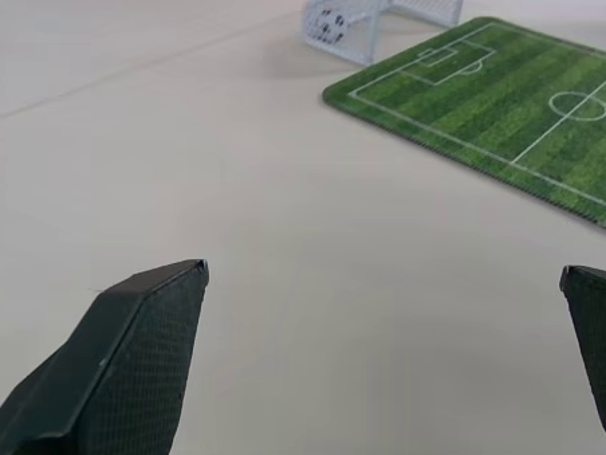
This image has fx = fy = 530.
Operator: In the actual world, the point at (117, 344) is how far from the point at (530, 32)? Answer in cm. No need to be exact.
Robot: 42 centimeters
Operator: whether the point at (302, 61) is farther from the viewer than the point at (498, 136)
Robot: Yes
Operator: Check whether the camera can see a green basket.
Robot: No
